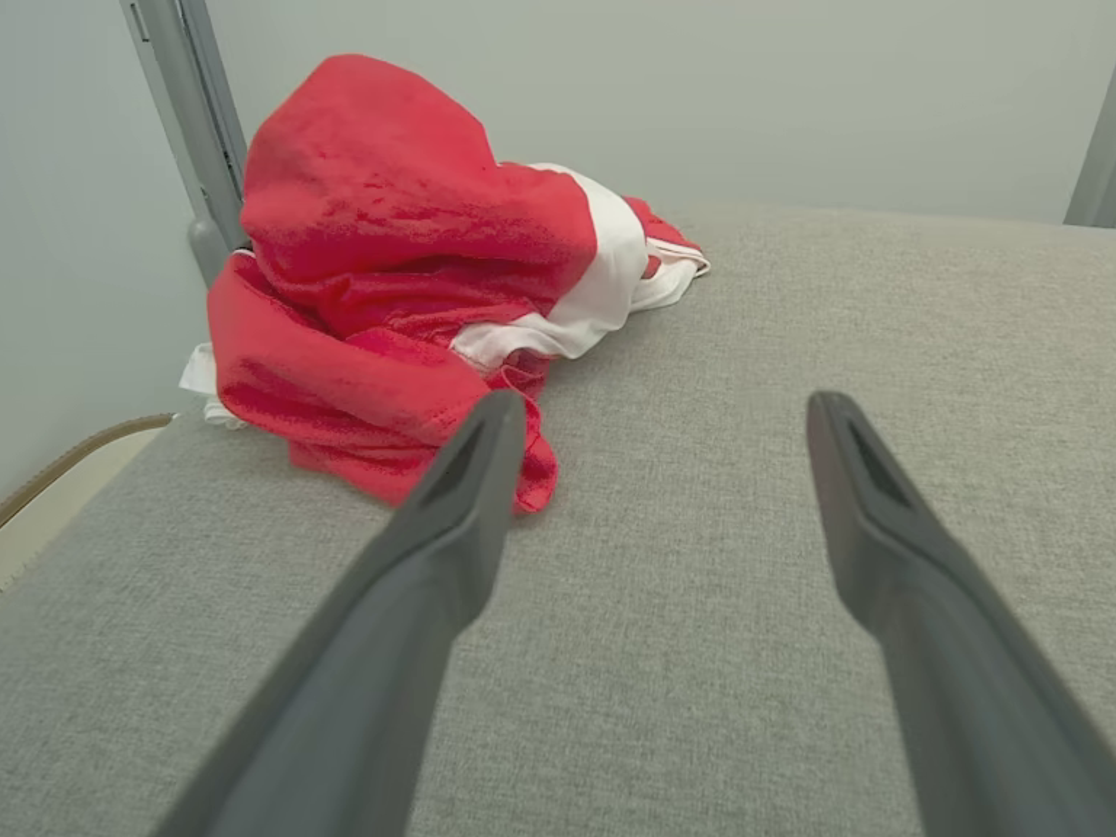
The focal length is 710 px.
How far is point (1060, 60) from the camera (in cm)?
69.1
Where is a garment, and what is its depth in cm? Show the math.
Location: (395, 268)
Edge pixels: (329, 474), (505, 161)
Size in the image = sqrt((505 - 329)**2 + (474 - 161)**2) = 359 px
Physical size ~ 13.9 cm
Distance = focal length * physical size / size in the image = 710 * 13.9 / 359 = 27.5 cm
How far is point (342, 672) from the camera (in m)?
0.07
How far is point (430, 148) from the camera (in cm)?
26.6
